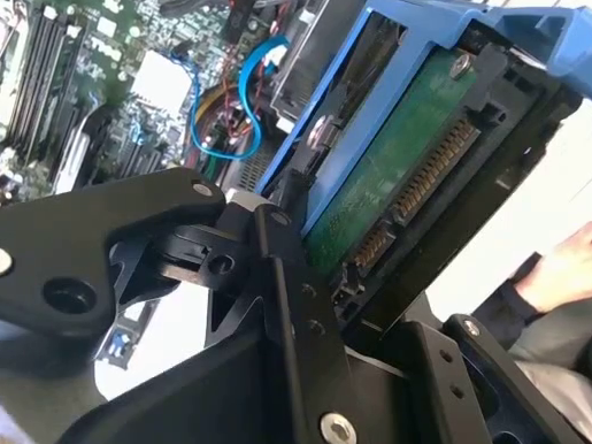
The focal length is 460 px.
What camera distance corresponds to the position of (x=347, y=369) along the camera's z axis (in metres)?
0.078

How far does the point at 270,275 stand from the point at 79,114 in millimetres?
405

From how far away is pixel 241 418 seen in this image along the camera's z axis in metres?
0.070

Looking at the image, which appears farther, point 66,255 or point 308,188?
point 308,188

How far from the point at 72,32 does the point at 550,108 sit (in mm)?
404

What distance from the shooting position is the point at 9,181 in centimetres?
46.6

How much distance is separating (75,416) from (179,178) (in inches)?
2.38

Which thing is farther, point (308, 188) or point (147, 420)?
point (308, 188)

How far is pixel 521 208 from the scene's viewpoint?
486mm

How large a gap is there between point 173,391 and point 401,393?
0.159 feet

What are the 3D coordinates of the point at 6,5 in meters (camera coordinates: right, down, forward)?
(-0.240, -0.180, 0.383)

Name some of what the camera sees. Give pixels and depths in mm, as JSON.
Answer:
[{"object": "disk", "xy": [398, 178], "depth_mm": 103}]

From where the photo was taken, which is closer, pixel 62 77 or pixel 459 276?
pixel 62 77

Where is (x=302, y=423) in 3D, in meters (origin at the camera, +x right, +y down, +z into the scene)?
(0.001, 0.029, 0.064)

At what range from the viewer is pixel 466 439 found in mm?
79

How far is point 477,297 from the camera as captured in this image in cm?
54.9

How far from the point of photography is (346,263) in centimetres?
11.1

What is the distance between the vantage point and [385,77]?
12.7 cm
